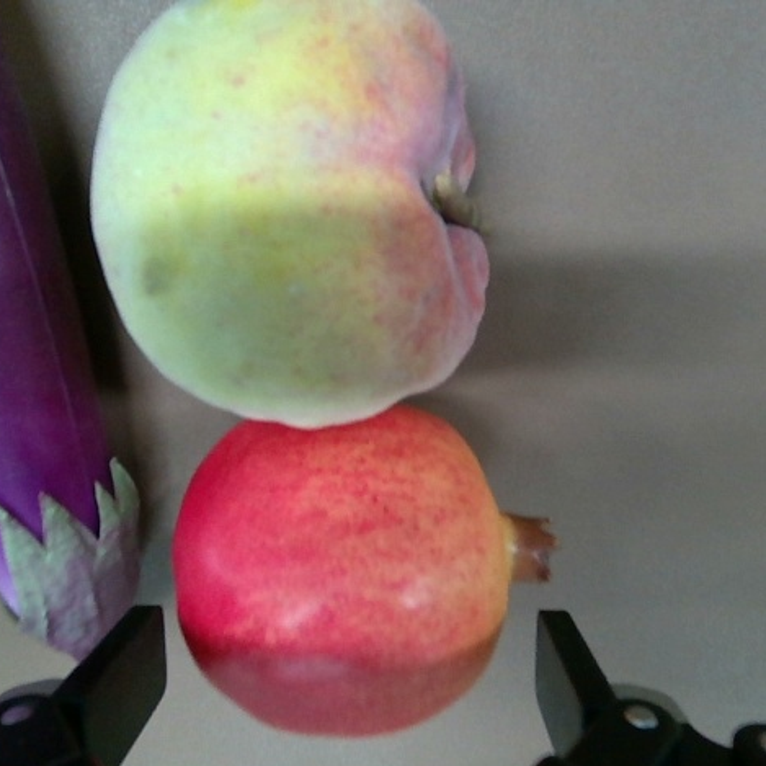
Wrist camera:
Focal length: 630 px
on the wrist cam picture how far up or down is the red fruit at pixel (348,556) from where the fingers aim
Up: 3.4 centimetres.

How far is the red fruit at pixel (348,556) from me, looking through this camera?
11.9 centimetres.

